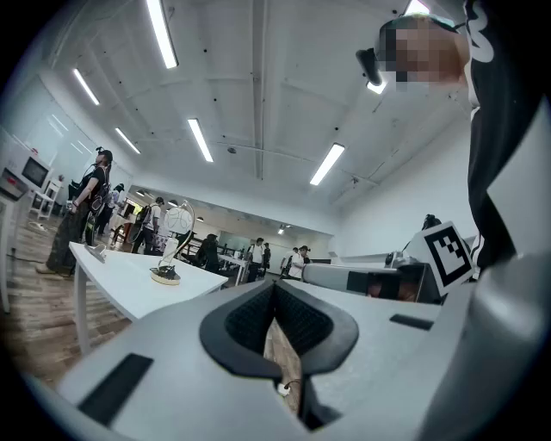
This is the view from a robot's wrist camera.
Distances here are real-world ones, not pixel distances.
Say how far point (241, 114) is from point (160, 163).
It comes to 4.12m.

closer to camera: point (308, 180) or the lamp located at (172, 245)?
The lamp located at (172, 245) is closer to the camera.

